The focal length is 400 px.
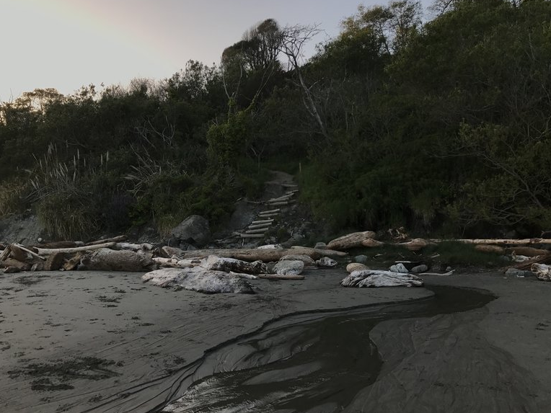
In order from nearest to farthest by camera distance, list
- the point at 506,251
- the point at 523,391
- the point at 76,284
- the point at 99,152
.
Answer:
the point at 523,391
the point at 76,284
the point at 506,251
the point at 99,152

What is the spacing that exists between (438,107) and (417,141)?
57.5 inches

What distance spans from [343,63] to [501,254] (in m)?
18.7

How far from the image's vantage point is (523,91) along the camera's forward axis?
1086 cm

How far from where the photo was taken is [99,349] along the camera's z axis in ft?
11.4

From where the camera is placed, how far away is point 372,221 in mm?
13649

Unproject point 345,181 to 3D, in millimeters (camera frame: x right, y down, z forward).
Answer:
(2607, -936, 14811)

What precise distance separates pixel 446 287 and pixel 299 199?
998 centimetres

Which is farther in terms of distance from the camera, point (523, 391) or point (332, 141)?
point (332, 141)

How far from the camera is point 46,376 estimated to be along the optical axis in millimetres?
2857

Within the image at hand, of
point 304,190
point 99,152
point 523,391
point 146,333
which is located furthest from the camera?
point 99,152

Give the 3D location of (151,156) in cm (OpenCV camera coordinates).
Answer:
(-699, -281, 2259)

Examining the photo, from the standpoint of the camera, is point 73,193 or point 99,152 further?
point 99,152

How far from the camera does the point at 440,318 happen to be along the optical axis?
4.62 metres

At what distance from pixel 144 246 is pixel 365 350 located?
936 centimetres

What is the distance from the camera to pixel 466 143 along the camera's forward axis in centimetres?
1130

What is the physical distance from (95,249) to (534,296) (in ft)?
32.8

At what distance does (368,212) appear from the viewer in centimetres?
1355

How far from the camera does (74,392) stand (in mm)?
2652

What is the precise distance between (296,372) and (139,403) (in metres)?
1.17

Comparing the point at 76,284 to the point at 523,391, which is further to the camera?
the point at 76,284

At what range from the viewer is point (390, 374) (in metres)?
3.01

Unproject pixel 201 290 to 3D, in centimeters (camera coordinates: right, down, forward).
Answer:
(-114, 130, 618)
